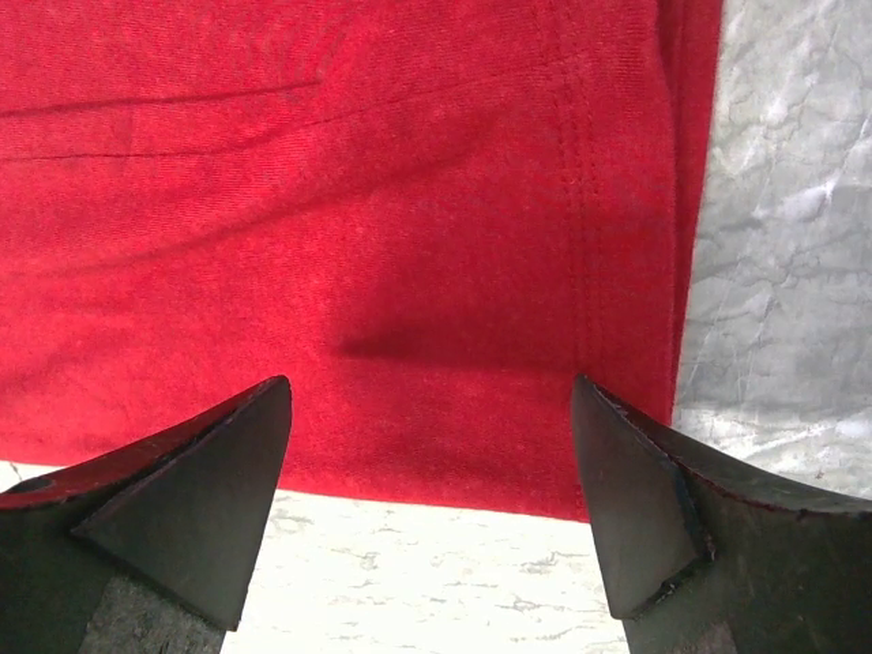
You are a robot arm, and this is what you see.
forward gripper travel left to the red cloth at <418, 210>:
0.034 m
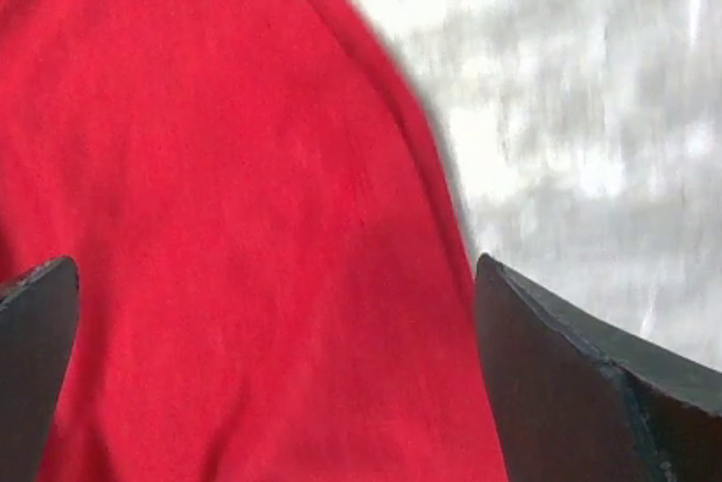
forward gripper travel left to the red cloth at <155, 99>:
0.123 m
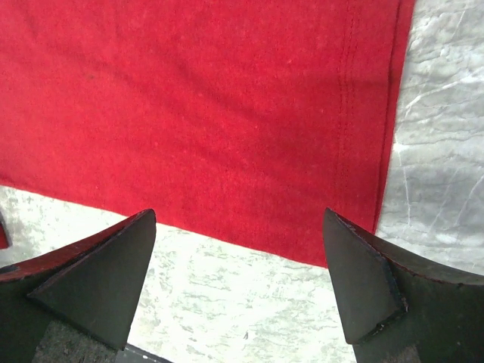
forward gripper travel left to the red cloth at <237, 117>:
0.075 m
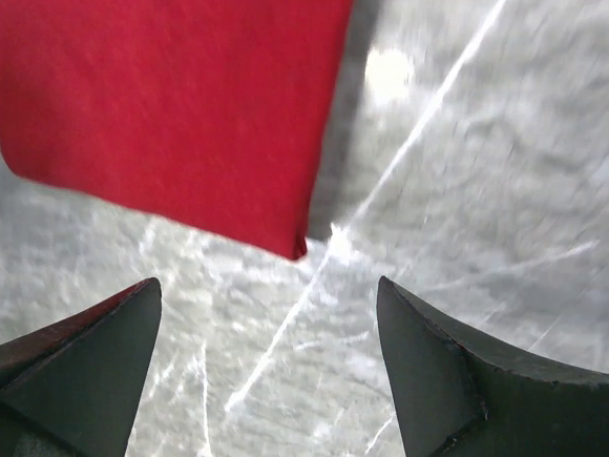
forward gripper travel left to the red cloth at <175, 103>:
0.094 m
